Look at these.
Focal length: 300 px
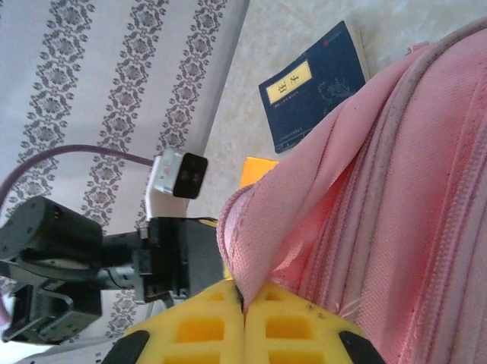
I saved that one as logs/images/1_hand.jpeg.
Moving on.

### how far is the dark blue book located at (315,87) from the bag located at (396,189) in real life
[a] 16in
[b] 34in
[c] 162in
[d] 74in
a

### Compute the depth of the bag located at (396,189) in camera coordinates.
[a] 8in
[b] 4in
b

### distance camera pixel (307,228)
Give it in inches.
4in

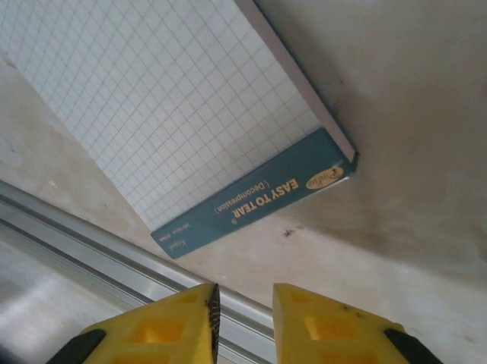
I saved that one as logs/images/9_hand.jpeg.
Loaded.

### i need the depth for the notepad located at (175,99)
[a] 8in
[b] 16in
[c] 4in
c

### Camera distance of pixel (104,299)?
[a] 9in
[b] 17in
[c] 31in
a

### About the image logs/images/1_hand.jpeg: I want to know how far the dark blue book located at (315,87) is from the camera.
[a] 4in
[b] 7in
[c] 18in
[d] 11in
c

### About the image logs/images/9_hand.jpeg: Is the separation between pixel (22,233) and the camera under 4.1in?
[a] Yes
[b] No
b

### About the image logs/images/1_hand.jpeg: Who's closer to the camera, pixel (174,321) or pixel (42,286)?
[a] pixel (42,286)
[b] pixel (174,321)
b

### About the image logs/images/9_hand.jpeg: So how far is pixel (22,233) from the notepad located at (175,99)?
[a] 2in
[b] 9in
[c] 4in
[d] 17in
b

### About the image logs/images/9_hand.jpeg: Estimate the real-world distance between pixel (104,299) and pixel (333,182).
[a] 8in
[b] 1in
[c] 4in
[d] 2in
a

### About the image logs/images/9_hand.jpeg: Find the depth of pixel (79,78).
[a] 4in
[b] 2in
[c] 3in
a

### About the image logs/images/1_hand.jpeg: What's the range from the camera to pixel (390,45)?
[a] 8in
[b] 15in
b

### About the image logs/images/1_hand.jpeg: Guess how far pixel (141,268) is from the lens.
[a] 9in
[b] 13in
a

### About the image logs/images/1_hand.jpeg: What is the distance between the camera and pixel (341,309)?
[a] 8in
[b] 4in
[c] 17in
b

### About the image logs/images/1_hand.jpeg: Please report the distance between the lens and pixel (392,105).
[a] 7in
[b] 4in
b

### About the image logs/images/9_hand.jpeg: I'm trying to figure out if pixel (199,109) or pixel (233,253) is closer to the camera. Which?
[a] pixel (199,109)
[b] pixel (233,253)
a

